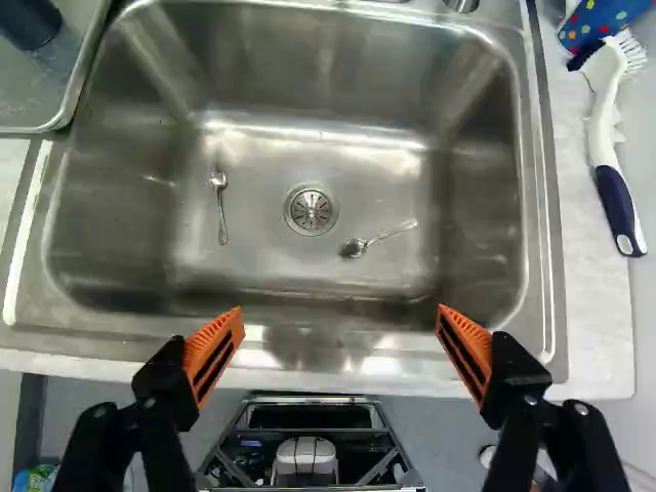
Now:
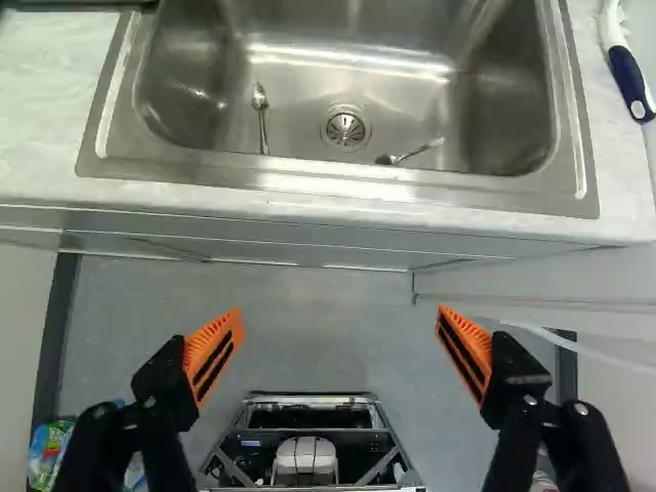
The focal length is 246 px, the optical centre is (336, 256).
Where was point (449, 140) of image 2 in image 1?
[421, 223]
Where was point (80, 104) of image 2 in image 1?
out of view
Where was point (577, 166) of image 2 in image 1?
[546, 318]
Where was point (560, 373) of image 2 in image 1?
hidden
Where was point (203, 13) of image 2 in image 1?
[138, 110]
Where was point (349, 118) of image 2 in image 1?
[315, 195]
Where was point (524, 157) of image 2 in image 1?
[490, 287]
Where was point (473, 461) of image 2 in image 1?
out of view
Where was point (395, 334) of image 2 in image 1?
hidden
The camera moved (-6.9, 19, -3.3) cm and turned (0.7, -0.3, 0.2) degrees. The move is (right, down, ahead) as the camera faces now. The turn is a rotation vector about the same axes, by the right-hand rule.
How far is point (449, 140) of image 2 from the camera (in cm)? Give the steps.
Match in image 1: (421, 223)
Lens distortion: small
Corrected for the turn = (421, 223) rotated by (-0.7, 0.3, -0.2) degrees = (422, 226)
Disparity in y = 226 − 140 = 86 px
Pixels from centre = 226 − 256 = -30 px
Depth = (focal length × move down − pixels from centre × move ahead) ÷ disparity = (246 × 19 − (-30) × (-3.3)) ÷ 86 = (4674 − 99) ÷ 86 = 4575 ÷ 86 = 53.2 cm
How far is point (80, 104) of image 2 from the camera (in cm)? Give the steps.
Match in image 1: out of view, so can't triangulate
Estimated depth ≈ 28.6 cm
